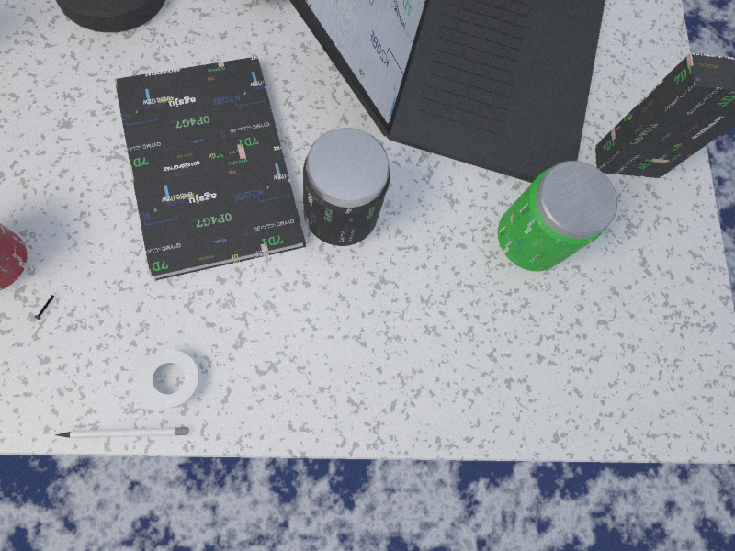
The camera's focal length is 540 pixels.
Q: Need to know if the jar at (558,216) is further from the camera than the book at (207,167).
A: No
Q: What's the z-distance of the box at (672,119) from the camera in centimeters? Spell it out.
A: Fifty-eight centimetres
Q: closer one? the surface at (247,178) / the surface at (230,519)
A: The surface at (247,178)
Q: Can you tell me whether the surface at (273,281) or the surface at (680,172) is closer to the camera?
A: The surface at (273,281)
Q: Let me know the depth of the pen at (125,432). Answer in centimeters. Spell it out.
A: Fifty-five centimetres
